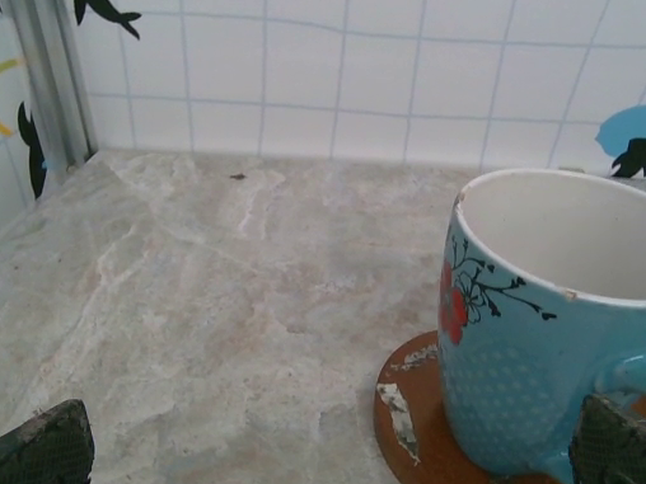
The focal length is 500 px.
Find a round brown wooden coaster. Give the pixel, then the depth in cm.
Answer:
(421, 449), 20.6 cm

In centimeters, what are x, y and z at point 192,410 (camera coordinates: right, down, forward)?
(-6.1, 8.0, 23.3)

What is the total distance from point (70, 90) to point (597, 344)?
0.494 meters

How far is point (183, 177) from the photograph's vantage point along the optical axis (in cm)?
43.9

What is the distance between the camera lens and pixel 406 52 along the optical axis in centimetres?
46.4

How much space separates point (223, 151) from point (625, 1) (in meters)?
0.394

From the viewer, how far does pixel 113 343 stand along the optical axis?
26.7cm

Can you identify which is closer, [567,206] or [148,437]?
[567,206]

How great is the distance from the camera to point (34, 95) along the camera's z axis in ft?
1.501

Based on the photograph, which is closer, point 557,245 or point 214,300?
point 557,245

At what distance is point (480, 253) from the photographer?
148 millimetres

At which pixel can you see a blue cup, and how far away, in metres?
[561,328], 0.136 metres

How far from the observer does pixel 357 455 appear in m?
0.216

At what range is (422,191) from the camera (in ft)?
1.411

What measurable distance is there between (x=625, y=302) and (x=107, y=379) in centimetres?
22.7

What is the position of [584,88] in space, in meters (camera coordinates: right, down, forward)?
(0.248, -0.146, 0.471)

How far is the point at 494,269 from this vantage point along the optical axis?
0.144 meters

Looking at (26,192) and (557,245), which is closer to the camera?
(557,245)

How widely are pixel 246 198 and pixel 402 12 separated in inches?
8.57
